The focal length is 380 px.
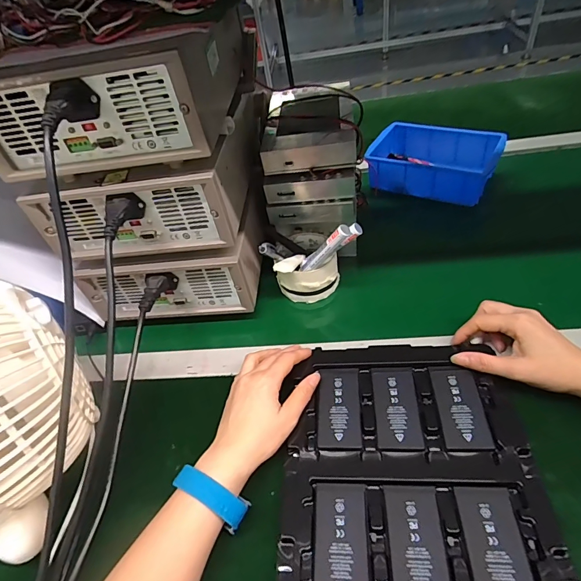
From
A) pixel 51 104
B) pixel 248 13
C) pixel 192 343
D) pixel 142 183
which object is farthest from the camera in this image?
pixel 248 13

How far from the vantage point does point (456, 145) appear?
0.644 meters

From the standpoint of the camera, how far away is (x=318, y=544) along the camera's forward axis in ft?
1.032

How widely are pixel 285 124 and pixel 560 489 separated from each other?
19.61 inches

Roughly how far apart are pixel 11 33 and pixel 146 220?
200mm

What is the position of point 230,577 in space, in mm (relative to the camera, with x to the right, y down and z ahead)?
(-49, 238, 317)

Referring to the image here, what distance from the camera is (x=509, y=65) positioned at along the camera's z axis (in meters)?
2.170

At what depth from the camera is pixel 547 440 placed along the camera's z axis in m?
0.353

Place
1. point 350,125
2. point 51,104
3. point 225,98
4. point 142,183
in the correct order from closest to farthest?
point 51,104
point 142,183
point 225,98
point 350,125

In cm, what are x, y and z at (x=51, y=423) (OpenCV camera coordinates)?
(-18.7, 10.5, 30.0)

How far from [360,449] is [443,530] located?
0.294ft

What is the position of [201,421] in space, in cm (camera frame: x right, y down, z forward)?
(-9.8, 14.4, 42.0)

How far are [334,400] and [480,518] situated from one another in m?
0.157

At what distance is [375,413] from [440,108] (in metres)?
0.670

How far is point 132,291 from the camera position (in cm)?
49.6

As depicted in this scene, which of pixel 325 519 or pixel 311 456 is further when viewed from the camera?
pixel 311 456

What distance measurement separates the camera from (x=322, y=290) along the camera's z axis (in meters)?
0.503

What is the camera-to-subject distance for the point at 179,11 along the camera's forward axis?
1.138 ft

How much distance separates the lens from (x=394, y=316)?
74.0 centimetres

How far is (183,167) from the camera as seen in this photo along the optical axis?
1.263ft

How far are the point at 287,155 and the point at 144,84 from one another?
0.651 ft

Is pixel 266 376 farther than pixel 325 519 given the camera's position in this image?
Yes

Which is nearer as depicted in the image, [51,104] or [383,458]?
[51,104]
